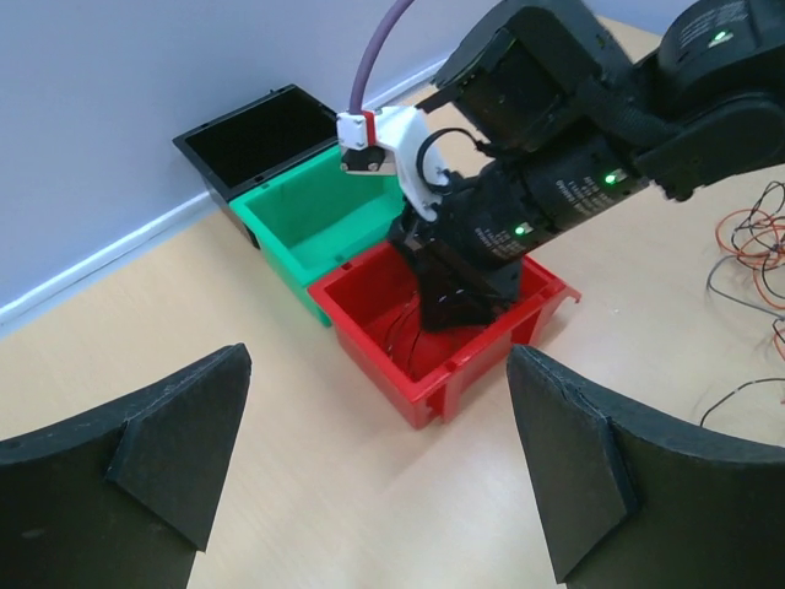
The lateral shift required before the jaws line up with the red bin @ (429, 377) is 2.7 centimeters to the right.
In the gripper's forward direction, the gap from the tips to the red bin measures 6.9 centimeters.
